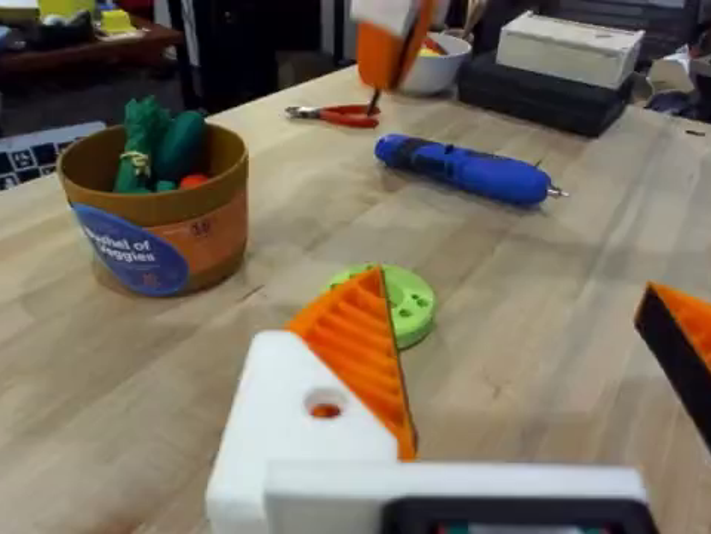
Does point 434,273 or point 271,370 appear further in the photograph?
point 434,273

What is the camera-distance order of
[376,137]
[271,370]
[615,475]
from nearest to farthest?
[615,475] < [271,370] < [376,137]

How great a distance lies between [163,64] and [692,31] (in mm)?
3222

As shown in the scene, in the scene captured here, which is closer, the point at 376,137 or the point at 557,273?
the point at 557,273

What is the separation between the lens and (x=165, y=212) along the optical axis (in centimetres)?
38.8

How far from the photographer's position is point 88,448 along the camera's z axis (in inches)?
12.97

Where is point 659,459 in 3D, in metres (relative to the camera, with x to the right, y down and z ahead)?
(0.192, 0.121, 0.326)

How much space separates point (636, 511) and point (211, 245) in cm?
37.0

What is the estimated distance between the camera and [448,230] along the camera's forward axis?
53.7 cm

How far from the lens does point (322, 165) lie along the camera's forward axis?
0.648 meters

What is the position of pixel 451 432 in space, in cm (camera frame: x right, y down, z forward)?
(6.1, 10.6, 34.1)

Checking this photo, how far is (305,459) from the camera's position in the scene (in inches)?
4.63

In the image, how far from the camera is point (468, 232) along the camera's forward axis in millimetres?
536

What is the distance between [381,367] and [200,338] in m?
0.281

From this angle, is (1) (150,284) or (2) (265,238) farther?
(2) (265,238)

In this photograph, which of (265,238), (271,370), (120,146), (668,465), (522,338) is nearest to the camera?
(271,370)

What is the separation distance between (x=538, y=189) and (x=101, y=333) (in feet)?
1.387

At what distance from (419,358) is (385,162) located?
0.313 meters

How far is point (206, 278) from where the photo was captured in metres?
0.443

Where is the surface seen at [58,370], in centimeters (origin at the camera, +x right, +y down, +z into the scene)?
(-20.0, 7.0, 38.0)

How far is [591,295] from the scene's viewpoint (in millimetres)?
458

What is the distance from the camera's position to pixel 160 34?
1.514m

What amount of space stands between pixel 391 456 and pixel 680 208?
604mm
